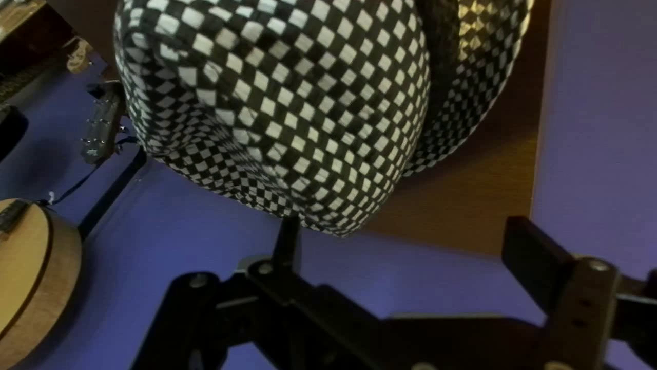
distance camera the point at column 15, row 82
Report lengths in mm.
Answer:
1147
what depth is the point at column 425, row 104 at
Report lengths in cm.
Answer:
19.0
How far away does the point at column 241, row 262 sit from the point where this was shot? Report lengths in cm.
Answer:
51.0
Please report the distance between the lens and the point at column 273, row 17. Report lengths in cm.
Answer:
12.3
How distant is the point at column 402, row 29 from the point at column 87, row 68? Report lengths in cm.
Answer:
121.6
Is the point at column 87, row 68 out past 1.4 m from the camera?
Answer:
no
